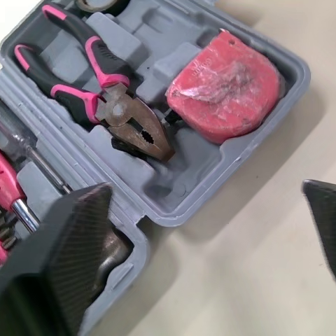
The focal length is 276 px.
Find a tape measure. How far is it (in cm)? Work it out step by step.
Pixel: (224, 90)
Edges: (193, 128), (260, 53)
Apparent size = sqrt((260 - 193)^2 + (128 - 53)^2) = 101 px
Actual size ≈ 5.4 cm
Depth = focal length * actual size / apparent size = 276 * 5.4 / 101 = 14.8 cm
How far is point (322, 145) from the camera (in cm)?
14.1
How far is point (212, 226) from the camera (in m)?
0.146
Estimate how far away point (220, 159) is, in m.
0.143
